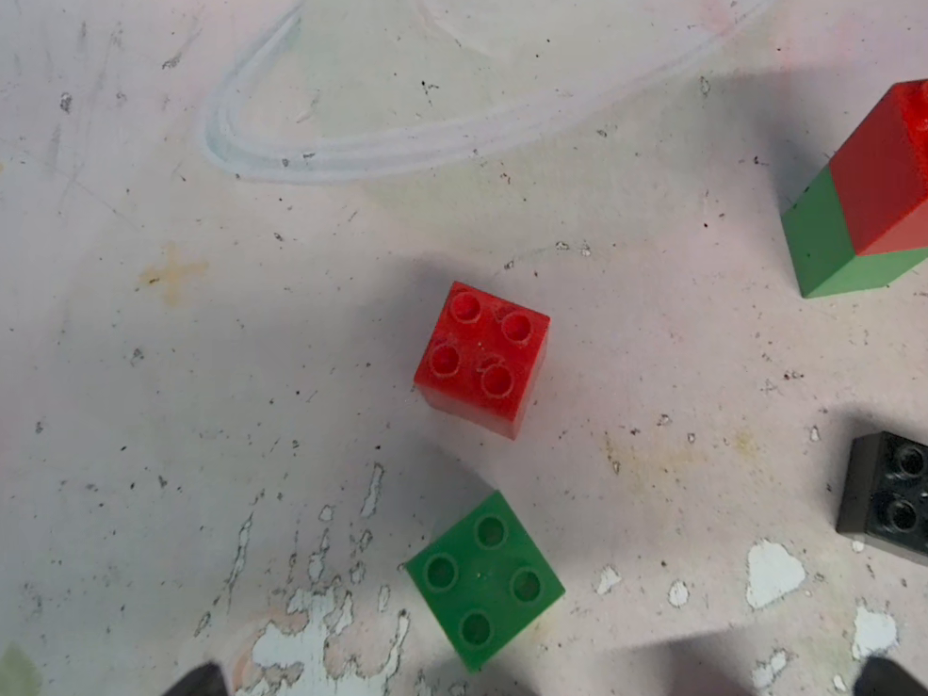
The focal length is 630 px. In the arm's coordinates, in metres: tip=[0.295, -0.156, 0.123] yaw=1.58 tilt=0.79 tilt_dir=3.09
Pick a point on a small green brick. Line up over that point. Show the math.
Small green brick: pixel (482, 574)
Going straight down, the gripper lands at: (525, 611)
Gap right in the picture ≈ -0.011 m
Gap up in the picture ≈ 0.008 m
Picture right, in the arm's axes = (cos(yaw), sin(yaw)) = (cos(1.58), sin(1.58)) = (-0.009, 1.000)
Picture up, in the arm's axes = (-sin(yaw), cos(yaw)) = (-1.000, -0.009)
Move = gap right × picture right + gap up × picture up = -0.011 × (-0.009, 1.000) + 0.008 × (-1.000, -0.009) = (-0.008, -0.011) m
Goal = tip + move = (0.295, -0.156) + (-0.008, -0.011) = (0.287, -0.167) m
Distance to move = √((-0.008)² + (-0.011)²) = 0.014 m
Lined up before moving (within 0.02 m)? 0.014 < 0.02, so yes
